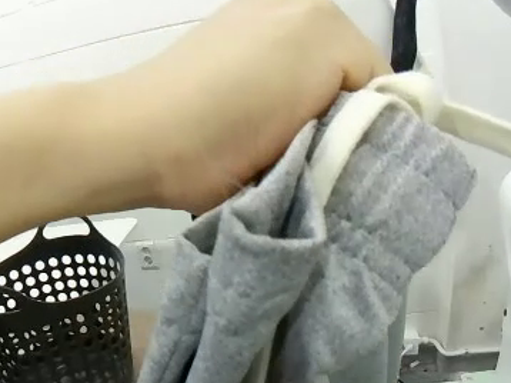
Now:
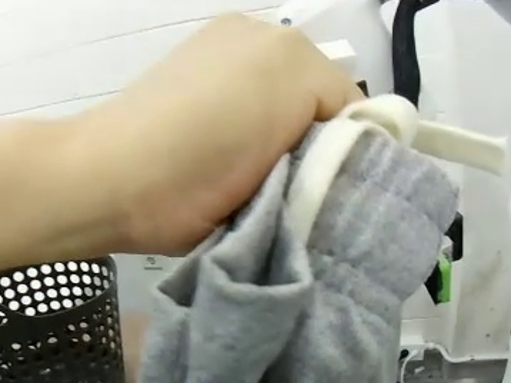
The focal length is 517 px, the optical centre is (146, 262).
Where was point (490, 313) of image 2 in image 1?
[483, 306]
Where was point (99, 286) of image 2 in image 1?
[106, 277]
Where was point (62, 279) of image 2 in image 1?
[69, 271]
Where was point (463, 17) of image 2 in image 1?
[452, 16]
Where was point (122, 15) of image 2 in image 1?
[117, 17]
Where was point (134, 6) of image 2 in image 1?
[130, 9]
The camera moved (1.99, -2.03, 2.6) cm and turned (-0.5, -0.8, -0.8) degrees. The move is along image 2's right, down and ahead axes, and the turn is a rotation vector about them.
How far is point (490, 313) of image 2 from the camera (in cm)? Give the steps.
Same point in image 1: (483, 306)
Lens distortion: too large to triangulate
Depth ≈ 168.1 cm
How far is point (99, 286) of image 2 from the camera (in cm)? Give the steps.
Same point in image 1: (106, 277)
Lens distortion: small
With the camera's turn undone = (106, 277) rotated by (0.5, 0.8, 0.8) degrees = (113, 272)
Parallax in x = 113 - 99 = 14 px
Pixels from centre = 113 - 146 = -33 px
Depth = (focal length * move right - pixels from centre * move ahead) / parallax = (517 * 1.99 - (-33) * 2.6) / 14 = (1028.83 - (-85.8)) / 14 = 1114.63 / 14 = 79.6 cm
